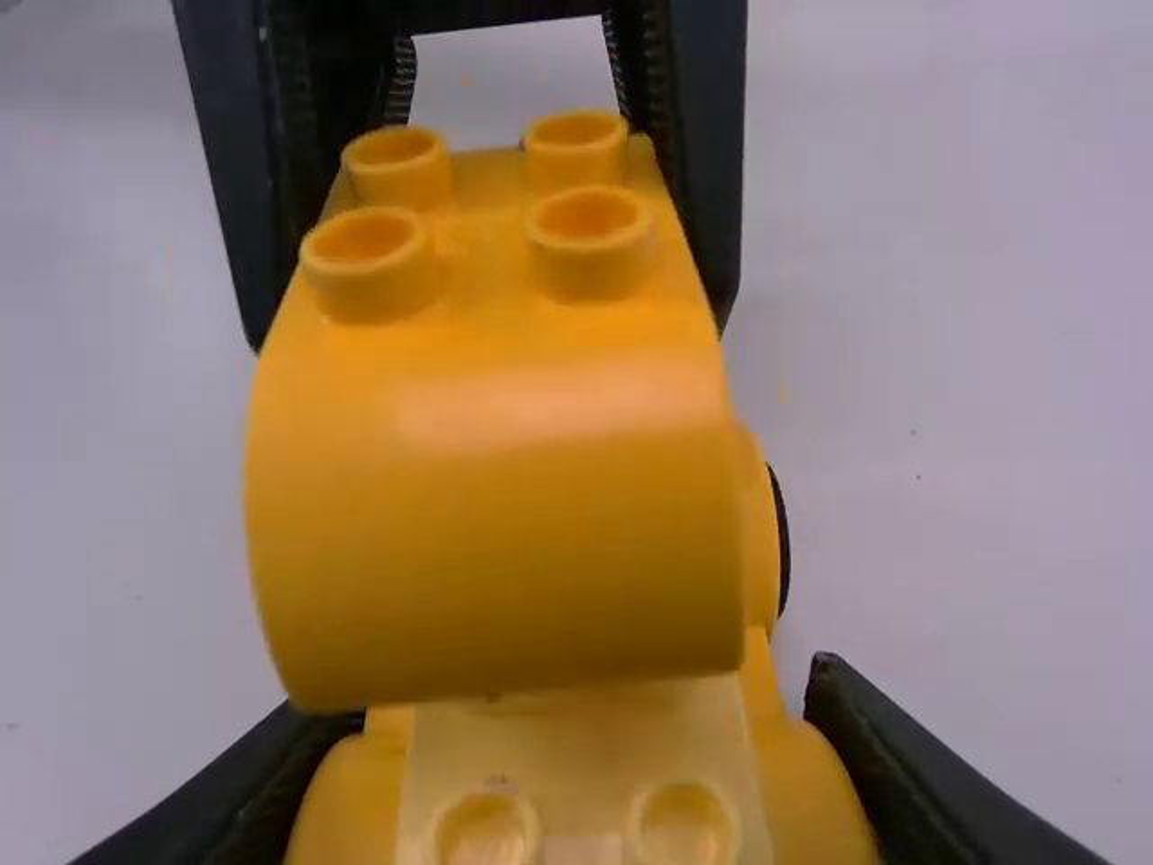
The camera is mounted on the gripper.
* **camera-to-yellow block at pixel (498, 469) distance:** 5 cm
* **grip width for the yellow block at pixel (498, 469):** 3 cm
